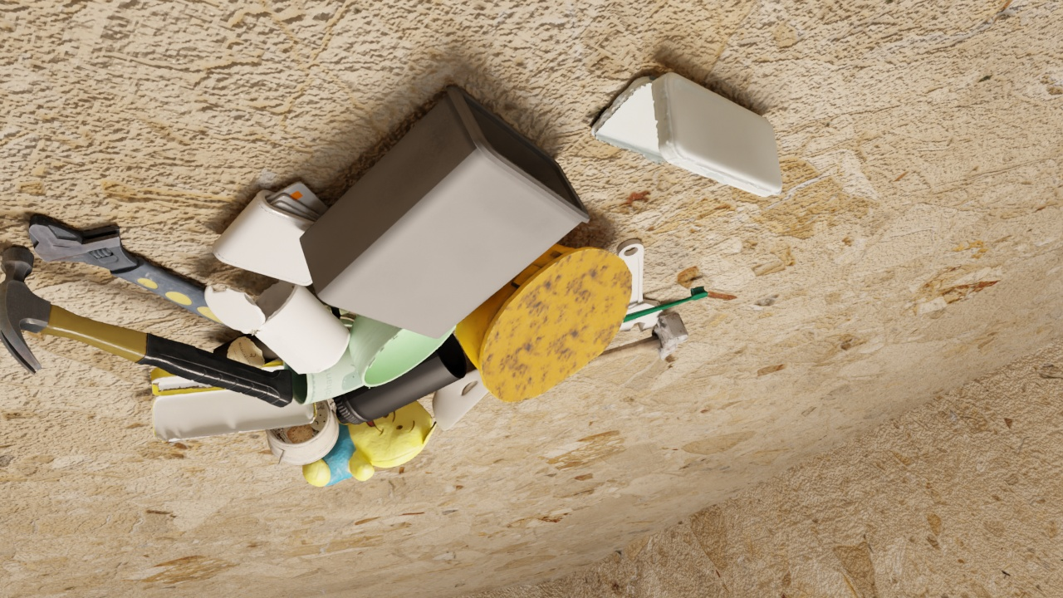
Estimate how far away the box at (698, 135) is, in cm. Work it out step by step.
Endpoints: (598, 117), (782, 188)
Physical size: about 21.2 cm
Apparent size = sqrt((782 - 598)^2 + (188 - 117)^2) = 197 px
Focal length: about 760 px
Depth = focal length * physical size / apparent size = 760 * 21.2 / 197 = 81.8 cm
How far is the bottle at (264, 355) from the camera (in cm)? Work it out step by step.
Endpoints: (214, 352), (347, 328)
Physical size: about 16.8 cm
Apparent size = sqrt((347 - 214)^2 + (352 - 328)^2) = 135 px
Depth = focal length * physical size / apparent size = 760 * 16.8 / 135 = 94.6 cm
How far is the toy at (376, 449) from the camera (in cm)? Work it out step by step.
Endpoints: (302, 468), (434, 426)
Physical size: about 21.6 cm
Apparent size = sqrt((434 - 302)^2 + (468 - 426)^2) = 139 px
Depth = focal length * physical size / apparent size = 760 * 21.6 / 139 = 118.1 cm
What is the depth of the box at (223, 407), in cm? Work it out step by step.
Endpoints: (151, 384), (313, 420)
Physical size: about 22.4 cm
Apparent size = sqrt((313 - 151)^2 + (420 - 384)^2) = 166 px
Depth = focal length * physical size / apparent size = 760 * 22.4 / 166 = 102.6 cm
